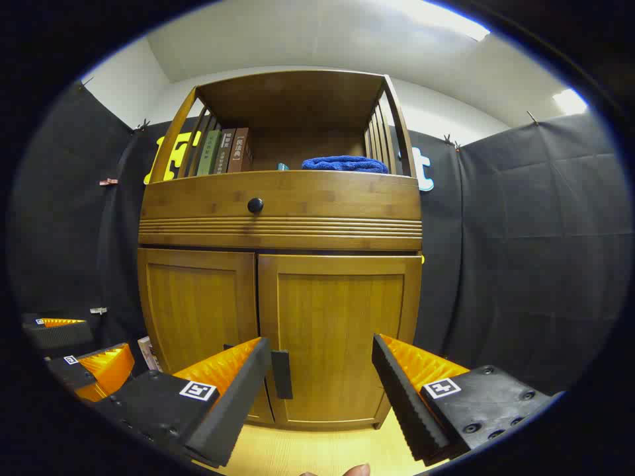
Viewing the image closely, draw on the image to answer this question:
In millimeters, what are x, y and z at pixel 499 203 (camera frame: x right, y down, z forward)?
(898, -203, 750)

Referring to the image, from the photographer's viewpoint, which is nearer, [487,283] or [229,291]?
[229,291]

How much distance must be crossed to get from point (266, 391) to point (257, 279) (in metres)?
0.265

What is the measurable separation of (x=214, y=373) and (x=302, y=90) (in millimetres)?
747

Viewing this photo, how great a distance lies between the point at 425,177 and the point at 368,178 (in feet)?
2.673

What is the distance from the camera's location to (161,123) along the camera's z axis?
73.3 centimetres

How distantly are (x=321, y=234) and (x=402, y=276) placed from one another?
0.508 feet

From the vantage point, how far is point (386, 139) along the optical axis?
1.722 feet

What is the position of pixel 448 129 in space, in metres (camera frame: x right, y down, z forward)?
(0.900, -0.855, 1.080)

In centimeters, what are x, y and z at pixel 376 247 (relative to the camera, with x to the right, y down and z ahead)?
(9.4, 1.7, 33.1)

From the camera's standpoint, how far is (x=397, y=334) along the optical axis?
1.026 ft

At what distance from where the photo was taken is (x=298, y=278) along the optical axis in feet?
1.053

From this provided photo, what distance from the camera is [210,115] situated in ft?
1.842

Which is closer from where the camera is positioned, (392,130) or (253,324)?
(253,324)

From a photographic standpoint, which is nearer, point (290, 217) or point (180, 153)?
point (290, 217)

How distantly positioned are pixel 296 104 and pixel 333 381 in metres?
0.871

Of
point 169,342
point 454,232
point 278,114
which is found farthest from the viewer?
point 454,232

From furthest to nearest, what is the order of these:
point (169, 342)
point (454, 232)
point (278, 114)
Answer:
point (454, 232) > point (278, 114) > point (169, 342)

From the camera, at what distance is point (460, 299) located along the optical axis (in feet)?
3.006

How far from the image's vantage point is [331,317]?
0.315m

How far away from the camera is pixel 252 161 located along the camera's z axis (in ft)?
2.405

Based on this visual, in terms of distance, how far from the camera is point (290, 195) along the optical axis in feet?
1.120

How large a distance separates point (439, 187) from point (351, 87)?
76.0 centimetres
